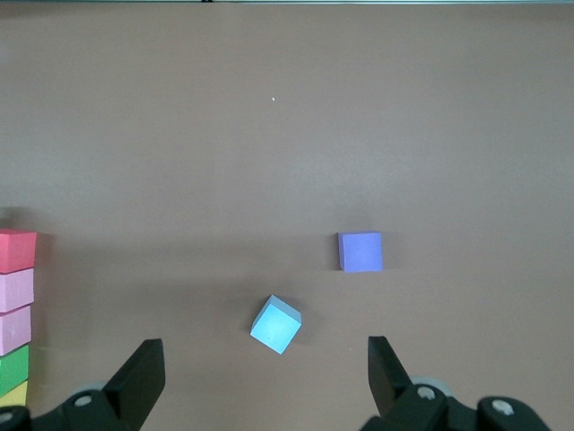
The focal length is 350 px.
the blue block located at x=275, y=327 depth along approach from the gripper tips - 37 cm
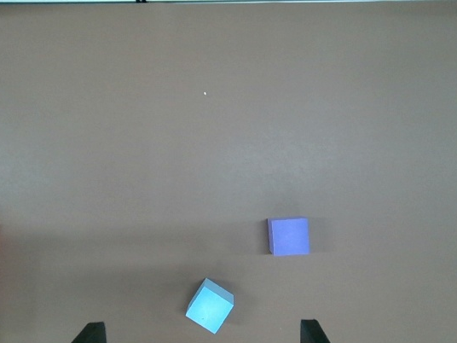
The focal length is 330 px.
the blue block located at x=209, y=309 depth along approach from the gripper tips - 37 cm
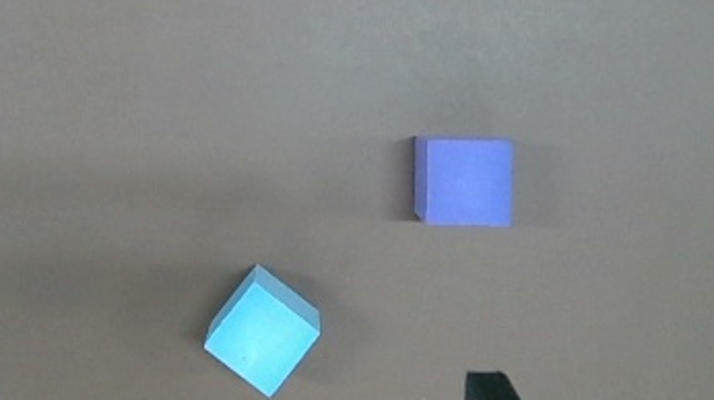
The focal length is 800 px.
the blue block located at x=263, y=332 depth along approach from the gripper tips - 38 cm
